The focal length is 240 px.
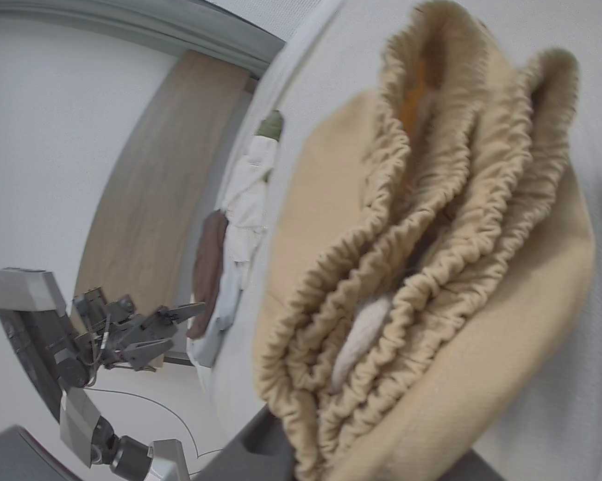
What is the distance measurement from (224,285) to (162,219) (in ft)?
2.153

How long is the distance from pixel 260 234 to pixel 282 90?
39.2 cm

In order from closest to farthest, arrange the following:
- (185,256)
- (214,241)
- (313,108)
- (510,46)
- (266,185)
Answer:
(510,46), (313,108), (266,185), (214,241), (185,256)

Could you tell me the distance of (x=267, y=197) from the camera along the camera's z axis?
0.406 metres

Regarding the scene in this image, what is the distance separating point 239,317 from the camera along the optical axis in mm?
402

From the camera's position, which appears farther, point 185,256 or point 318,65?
point 185,256

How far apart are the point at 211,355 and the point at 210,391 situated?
10.8cm

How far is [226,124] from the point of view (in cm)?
112.5

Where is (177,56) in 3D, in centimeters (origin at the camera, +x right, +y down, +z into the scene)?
(-73.8, -101.3, 109.6)

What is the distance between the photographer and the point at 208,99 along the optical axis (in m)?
1.092

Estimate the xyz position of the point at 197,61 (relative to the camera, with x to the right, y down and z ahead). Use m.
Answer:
(-0.598, -0.954, 1.093)

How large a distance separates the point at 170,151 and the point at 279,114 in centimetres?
76.0

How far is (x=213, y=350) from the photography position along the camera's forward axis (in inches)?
18.26

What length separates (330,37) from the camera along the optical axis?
0.383 meters

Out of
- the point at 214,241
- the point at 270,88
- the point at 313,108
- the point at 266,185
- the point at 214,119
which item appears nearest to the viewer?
the point at 313,108

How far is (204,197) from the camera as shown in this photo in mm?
1025

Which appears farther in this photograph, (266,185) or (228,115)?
(228,115)

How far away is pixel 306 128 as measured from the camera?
0.338 metres

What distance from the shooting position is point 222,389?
1.342ft

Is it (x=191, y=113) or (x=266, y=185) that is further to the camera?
(x=191, y=113)

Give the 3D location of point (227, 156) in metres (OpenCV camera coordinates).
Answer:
(-0.356, -0.393, 1.100)

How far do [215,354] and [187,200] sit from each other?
2.339ft

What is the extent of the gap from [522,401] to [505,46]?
0.655ft
